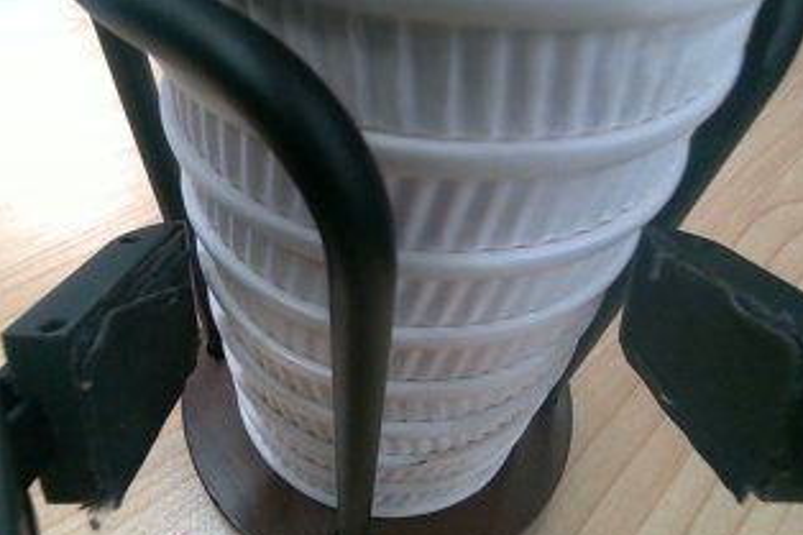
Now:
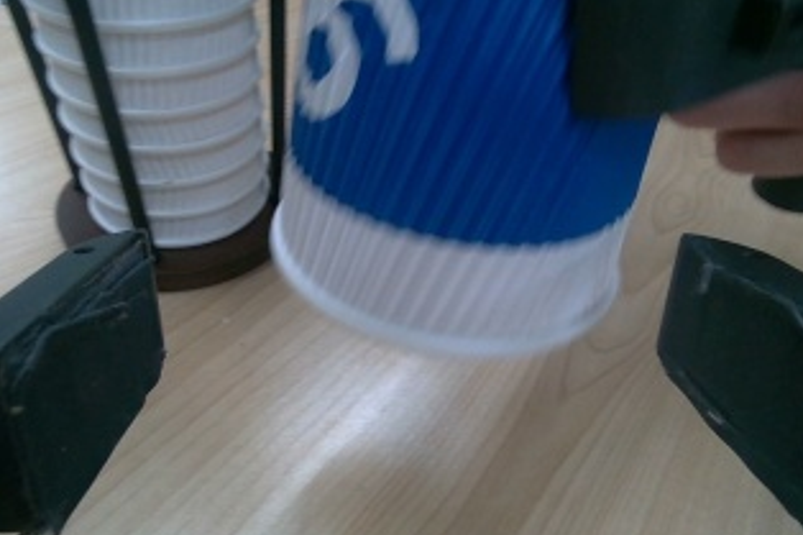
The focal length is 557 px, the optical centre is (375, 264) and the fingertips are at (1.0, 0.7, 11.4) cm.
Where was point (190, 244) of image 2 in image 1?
[416, 514]
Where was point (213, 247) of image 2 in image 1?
[453, 515]
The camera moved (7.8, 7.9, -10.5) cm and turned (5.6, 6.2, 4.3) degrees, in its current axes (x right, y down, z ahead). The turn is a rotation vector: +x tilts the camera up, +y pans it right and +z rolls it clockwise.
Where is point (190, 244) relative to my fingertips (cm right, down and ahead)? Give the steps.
Match in image 1: (416, 514)
Lens distortion: small
With the camera's turn undone = (416, 514) rotated by (-5.6, -6.2, -4.3) degrees = (378, 580)
Shift in y = 580 - 244 = 336 px
Pixels from centre = 580 - 264 = 316 px
Depth = (focal length * move down - pixels from centre * move ahead) / shift = (557 * 7.9 - 316 * (-10.5)) / 336 = (4400.3 - (-3318)) / 336 = 7718.3 / 336 = 23.0 cm
Right of the camera = (x - centre x) * depth / focal length = (190 - 375) * 23.0 / 557 = -7.6 cm
Down from the camera = (y - centre y) * depth / focal length = (244 - 264) * 23.0 / 557 = -0.8 cm
Offset = (right, down, depth) - fingertips = (-7.6, -0.8, 23.0) - (1.0, 0.7, 11.4) = (-8.6, -1.5, 11.6) cm
Between the fingers? no
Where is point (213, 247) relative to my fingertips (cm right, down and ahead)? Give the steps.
Match in image 1: (453, 515)
Lens distortion: small
With the camera's turn undone = (453, 515) rotated by (-5.6, -6.2, -4.3) degrees = (416, 576)
Shift in y = 576 - 247 = 329 px
Pixels from centre = 576 - 264 = 312 px
Depth = (focal length * move down - pixels from centre * move ahead) / shift = (557 * 7.9 - 312 * (-10.5)) / 329 = (4400.3 - (-3276)) / 329 = 7676.3 / 329 = 23.3 cm
Right of the camera = (x - centre x) * depth / focal length = (213 - 375) * 23.3 / 557 = -6.8 cm
Down from the camera = (y - centre y) * depth / focal length = (247 - 264) * 23.3 / 557 = -0.7 cm
Offset = (right, down, depth) - fingertips = (-6.8, -0.7, 23.3) - (1.0, 0.7, 11.4) = (-7.8, -1.4, 11.9) cm
Between the fingers? no
